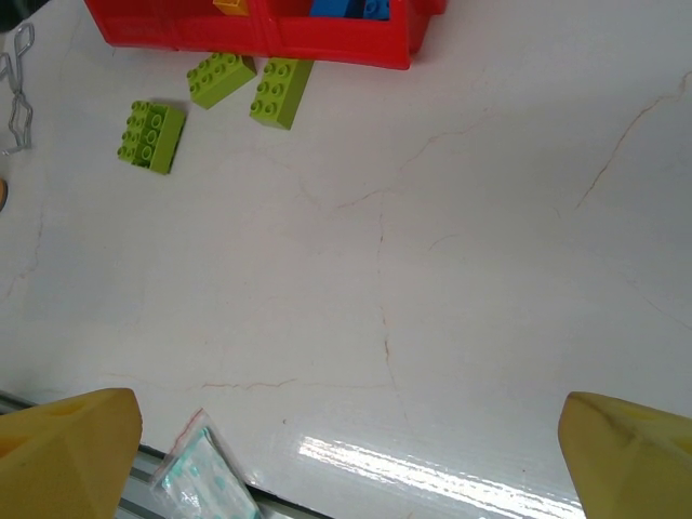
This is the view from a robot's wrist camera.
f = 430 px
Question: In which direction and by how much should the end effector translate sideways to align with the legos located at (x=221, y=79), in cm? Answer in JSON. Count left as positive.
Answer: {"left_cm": 11.3}

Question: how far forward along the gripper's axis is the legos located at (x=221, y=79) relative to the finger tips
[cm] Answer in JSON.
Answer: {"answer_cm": 33.5}

